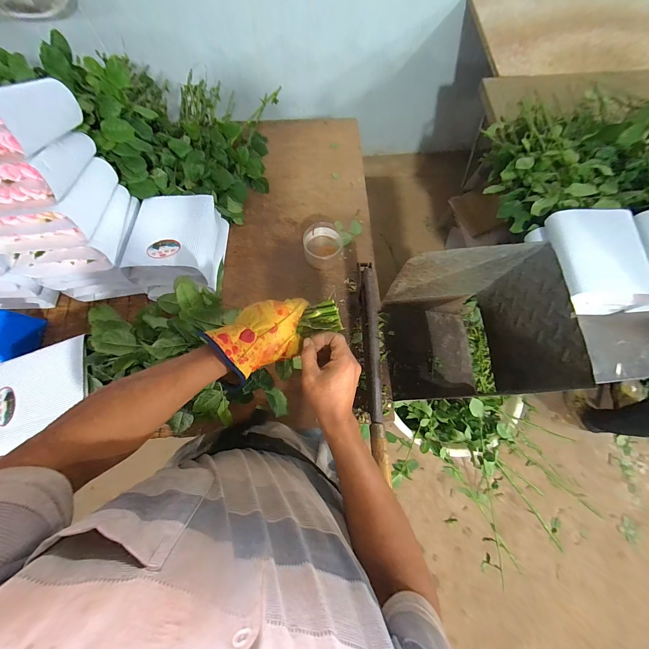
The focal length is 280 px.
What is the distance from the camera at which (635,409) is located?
1075 mm

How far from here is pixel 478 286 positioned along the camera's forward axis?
67.5cm

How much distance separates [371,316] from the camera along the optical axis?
536mm

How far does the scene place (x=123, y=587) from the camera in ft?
0.557

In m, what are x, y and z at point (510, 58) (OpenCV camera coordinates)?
(0.590, -0.847, 0.886)

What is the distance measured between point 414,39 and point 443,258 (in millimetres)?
1125

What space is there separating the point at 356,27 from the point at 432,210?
82.8cm

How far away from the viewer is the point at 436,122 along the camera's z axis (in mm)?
1331

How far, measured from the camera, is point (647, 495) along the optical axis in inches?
48.74

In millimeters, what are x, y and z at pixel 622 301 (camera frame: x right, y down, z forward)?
(653, -51, 611)

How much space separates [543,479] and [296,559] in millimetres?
1525

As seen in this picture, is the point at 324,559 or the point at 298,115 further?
the point at 298,115

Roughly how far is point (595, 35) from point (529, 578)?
2010 millimetres

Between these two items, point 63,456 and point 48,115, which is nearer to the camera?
point 63,456

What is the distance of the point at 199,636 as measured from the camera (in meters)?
0.157

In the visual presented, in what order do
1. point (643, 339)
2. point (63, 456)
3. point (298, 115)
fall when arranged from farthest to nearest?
point (298, 115)
point (643, 339)
point (63, 456)

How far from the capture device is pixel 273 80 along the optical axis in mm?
1120

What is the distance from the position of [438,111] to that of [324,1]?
2.054 ft

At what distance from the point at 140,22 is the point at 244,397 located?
4.151ft

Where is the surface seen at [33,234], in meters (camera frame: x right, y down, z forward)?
(-0.531, -0.164, 0.508)

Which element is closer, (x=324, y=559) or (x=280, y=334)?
(x=324, y=559)

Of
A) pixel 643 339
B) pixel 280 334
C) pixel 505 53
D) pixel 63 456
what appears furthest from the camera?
pixel 505 53

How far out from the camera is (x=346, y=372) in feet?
1.181
